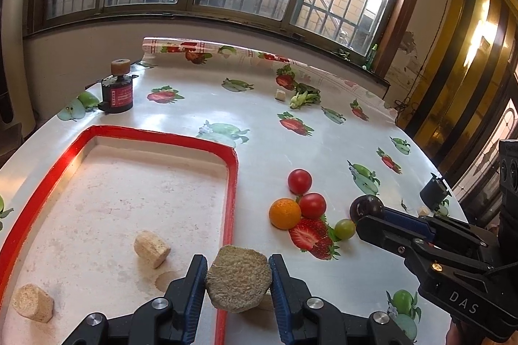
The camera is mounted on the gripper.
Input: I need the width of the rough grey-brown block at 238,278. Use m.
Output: ~0.030 metres.
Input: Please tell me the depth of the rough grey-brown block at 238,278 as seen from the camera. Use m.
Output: ~0.101 metres.
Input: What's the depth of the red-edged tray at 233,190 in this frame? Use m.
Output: ~0.232 metres.
